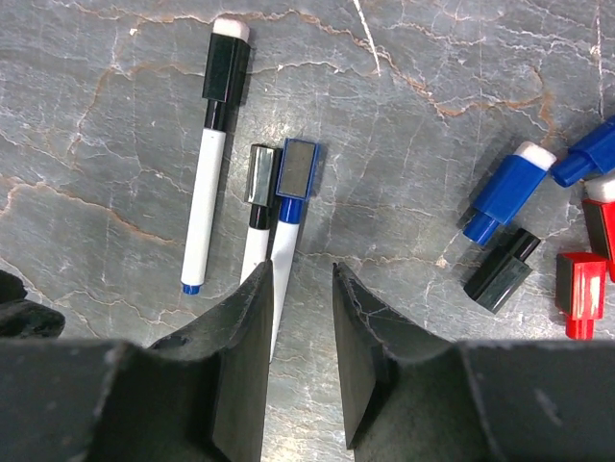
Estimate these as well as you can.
my fingertips and the blue cap near (481, 226): how far apart? Give it in inches. Roughly is fine.
=> 3 inches.
Checking alignment with the white pen near (263, 167): does the arm go left or right?
=> Left.
If the end effector travels 2.2 inches straight along where it's pointed, does it stop short of the white pen near (263, 167)?
=> No.
